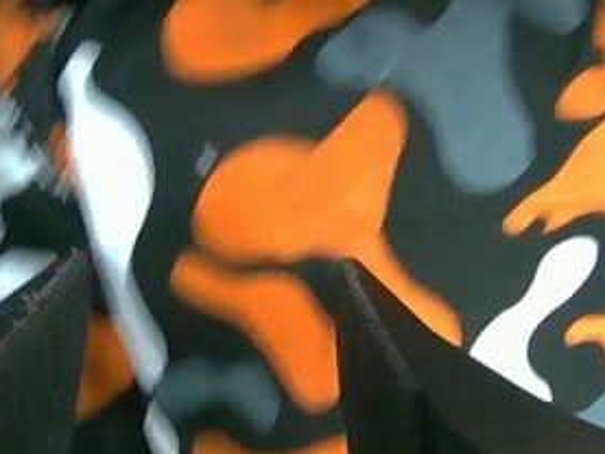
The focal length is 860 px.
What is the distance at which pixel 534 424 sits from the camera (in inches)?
3.21

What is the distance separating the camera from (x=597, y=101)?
17.6 cm

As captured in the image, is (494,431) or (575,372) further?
(575,372)

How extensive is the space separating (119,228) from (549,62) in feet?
0.291

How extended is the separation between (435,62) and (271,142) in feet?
0.114

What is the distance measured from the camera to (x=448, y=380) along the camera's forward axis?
0.094 m

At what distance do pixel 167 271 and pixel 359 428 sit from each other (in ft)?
0.175

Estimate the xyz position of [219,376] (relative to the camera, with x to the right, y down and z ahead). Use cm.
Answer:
(-1.5, 2.7, 15.9)

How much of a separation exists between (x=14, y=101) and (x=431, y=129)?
0.079 m

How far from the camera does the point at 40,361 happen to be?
11.3 cm

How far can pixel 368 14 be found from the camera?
0.154 meters

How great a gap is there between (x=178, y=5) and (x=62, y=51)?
0.073ft

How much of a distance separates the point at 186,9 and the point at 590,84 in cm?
8.3

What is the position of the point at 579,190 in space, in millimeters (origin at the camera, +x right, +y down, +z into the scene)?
(56, -7, 178)

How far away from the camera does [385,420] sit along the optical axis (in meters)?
0.094

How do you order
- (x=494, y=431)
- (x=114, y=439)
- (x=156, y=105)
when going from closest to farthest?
1. (x=494, y=431)
2. (x=156, y=105)
3. (x=114, y=439)

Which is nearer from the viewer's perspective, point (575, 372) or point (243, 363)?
point (243, 363)

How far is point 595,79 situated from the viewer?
0.576 feet

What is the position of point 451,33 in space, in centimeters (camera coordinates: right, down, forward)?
(2.7, -3.6, 15.8)

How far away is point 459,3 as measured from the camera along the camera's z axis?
0.521 ft

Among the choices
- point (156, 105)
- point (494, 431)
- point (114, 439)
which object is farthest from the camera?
point (114, 439)

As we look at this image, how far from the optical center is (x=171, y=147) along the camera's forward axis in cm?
14.7
